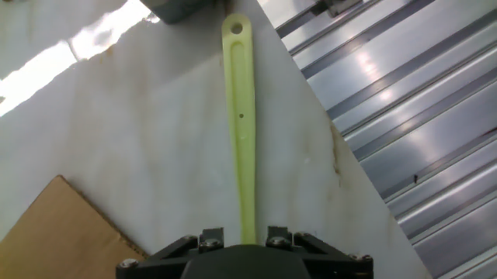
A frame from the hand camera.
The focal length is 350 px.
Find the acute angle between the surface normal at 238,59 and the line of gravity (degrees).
2

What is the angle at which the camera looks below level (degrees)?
85

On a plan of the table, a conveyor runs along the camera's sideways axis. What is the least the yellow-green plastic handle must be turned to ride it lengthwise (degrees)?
86

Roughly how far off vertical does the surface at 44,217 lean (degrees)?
90

